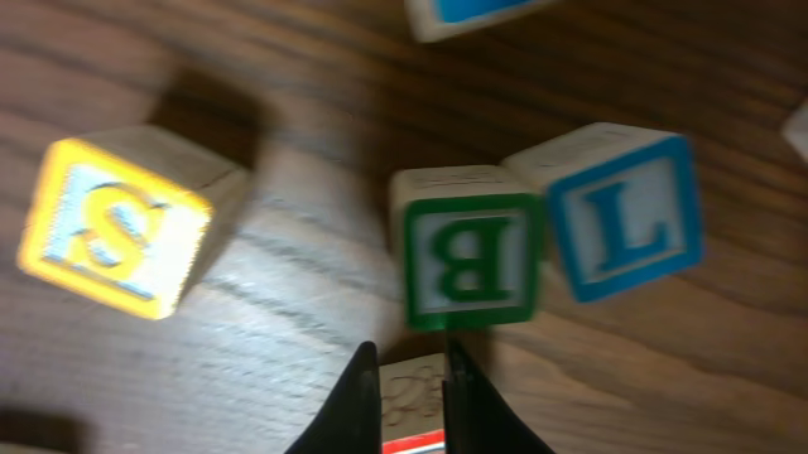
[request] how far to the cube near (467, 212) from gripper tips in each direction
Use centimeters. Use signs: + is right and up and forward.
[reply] (1.4, 3.9, 0.5)
